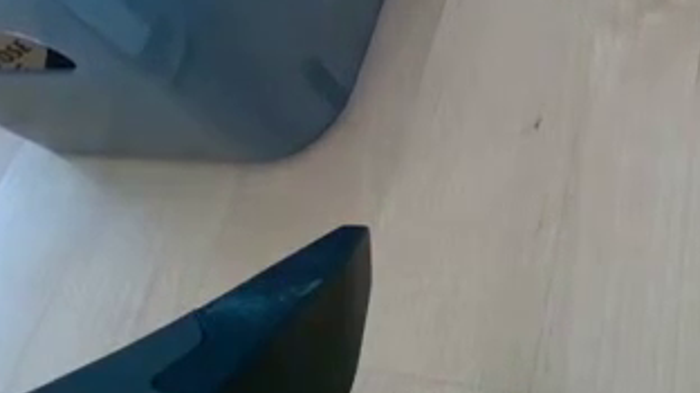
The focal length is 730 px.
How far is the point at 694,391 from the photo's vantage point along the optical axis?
13.6cm

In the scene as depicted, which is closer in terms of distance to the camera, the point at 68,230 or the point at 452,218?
the point at 452,218

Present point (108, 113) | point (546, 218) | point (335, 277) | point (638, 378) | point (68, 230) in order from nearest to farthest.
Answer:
1. point (335, 277)
2. point (638, 378)
3. point (546, 218)
4. point (108, 113)
5. point (68, 230)

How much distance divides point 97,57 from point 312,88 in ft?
0.171

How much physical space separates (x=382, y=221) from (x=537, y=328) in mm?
49

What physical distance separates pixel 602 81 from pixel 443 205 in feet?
0.168

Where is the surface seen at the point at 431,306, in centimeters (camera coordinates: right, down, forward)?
(1.9, 2.5, 16.9)

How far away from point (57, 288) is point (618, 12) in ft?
0.570

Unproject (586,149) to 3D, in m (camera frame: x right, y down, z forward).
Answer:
(0.057, -0.011, 0.169)

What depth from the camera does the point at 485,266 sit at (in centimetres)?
16.8

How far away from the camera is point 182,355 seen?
2.87 inches

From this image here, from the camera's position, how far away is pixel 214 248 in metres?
0.205

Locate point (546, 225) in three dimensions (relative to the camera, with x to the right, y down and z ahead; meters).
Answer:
(0.046, 0.007, 0.165)

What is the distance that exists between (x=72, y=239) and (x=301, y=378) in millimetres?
161

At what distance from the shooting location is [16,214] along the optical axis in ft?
0.806

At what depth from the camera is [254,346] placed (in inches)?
2.98

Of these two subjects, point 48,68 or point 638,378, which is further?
point 48,68

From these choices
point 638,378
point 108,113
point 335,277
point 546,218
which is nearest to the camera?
point 335,277

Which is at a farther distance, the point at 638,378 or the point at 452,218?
the point at 452,218

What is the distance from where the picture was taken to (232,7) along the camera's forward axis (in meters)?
0.165

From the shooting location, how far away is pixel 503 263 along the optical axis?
0.166m

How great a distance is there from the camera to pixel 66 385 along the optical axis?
71 mm

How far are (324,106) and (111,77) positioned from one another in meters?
0.053
